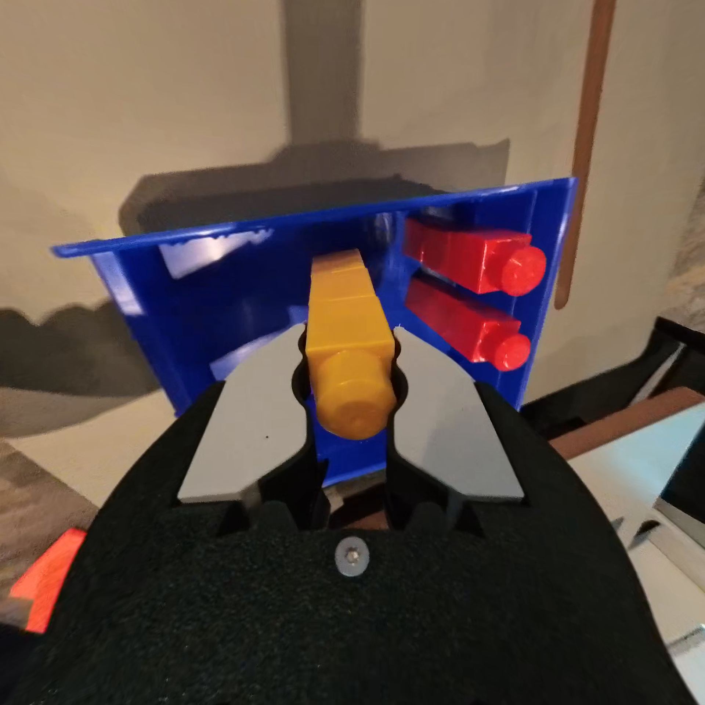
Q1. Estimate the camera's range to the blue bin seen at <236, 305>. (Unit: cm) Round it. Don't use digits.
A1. Twenty-six centimetres

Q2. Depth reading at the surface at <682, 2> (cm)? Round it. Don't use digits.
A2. Twenty-four centimetres

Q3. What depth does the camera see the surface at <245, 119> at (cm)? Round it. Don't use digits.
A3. Twenty centimetres

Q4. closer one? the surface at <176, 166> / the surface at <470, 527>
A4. The surface at <470, 527>

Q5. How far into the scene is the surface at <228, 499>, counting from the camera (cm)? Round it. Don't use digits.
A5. Six centimetres

